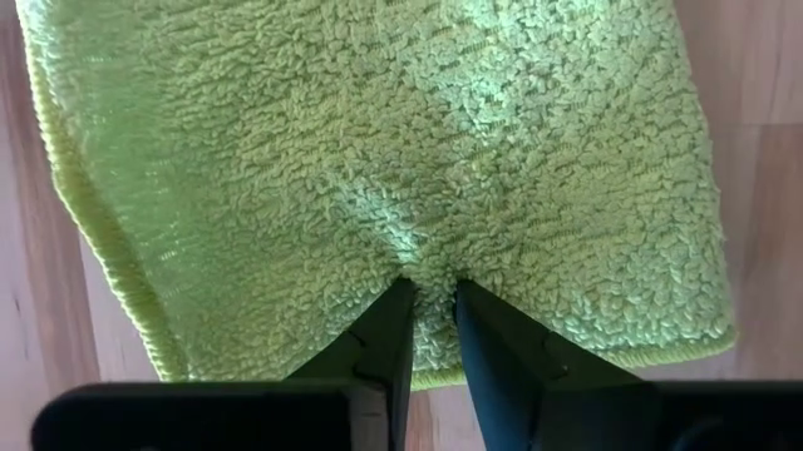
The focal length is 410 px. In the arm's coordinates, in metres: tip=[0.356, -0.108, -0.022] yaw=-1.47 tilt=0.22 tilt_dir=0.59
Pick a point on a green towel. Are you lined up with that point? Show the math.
Green towel: pixel (314, 148)
Where the gripper would land: (442, 299)
Error right in the image ≈ -0.029 m
Error up in the image ≈ 0.040 m
Image right, in the arm's axes = (cos(yaw), sin(yaw)) = (cos(-1.47), sin(-1.47)) = (0.101, -0.995)
Image up, in the arm's axes = (-sin(yaw), cos(yaw)) = (0.995, 0.101)
Move = error right * image right + error up * image up = -0.029 * (0.101, -0.995) + 0.040 * (0.995, 0.101) = (0.037, 0.033) m
New position = tip + move = (0.356, -0.108) + (0.037, 0.033) = (0.393, -0.075) m
Distance to move = sqrt(0.037^2 + 0.033^2) = 0.050 m
Lined up (within 0.02 m)? 0.050 >= 0.02, so no
